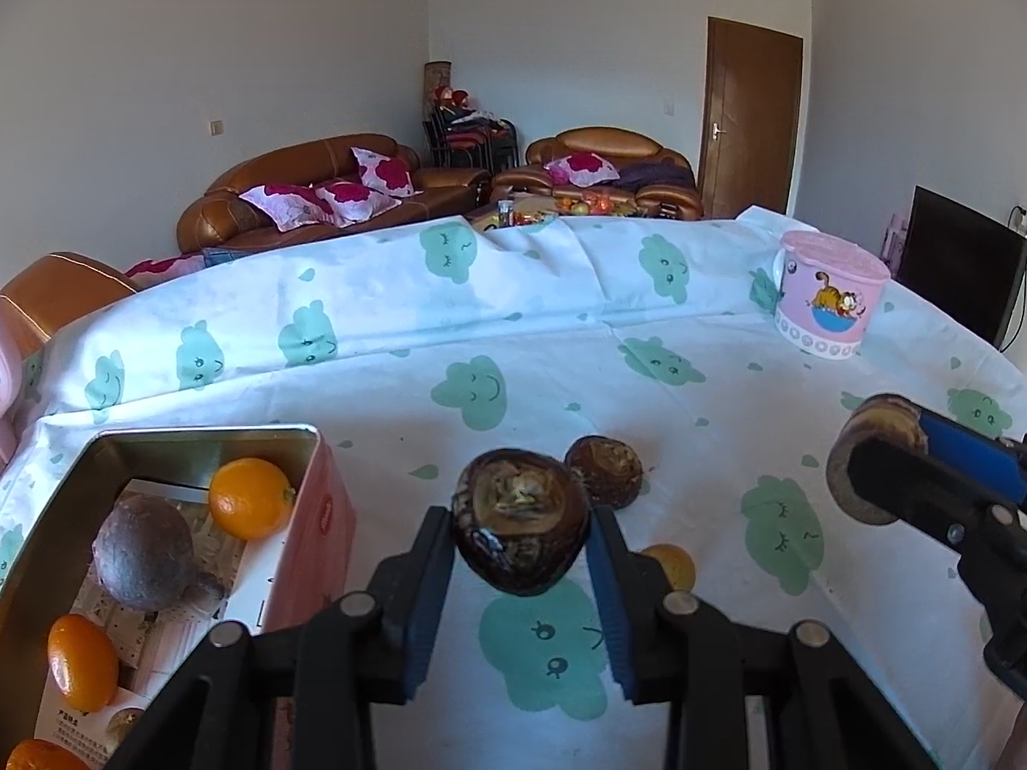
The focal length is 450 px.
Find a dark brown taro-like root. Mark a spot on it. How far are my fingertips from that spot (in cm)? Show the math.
Where the fingertips would meet: at (518, 522), depth ≈ 13.1 cm
Dark brown taro-like root: at (521, 516), depth ≈ 10.8 cm
Forward = object depth − fingertip depth = 10.8 − 13.1 = -2.3 cm
Right of the fingertips ≈ 0.1 cm
Down from the fingertips ≈ -0.8 cm
Straight-line distance = √(forward² + right² + down²) = √((-2.3)² + 0.1² + (-0.8)²) = 2.4 cm
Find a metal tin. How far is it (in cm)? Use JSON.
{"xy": [201, 435], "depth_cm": 16.7}
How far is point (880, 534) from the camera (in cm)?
16.7
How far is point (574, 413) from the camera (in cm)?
24.8
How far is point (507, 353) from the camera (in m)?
0.298
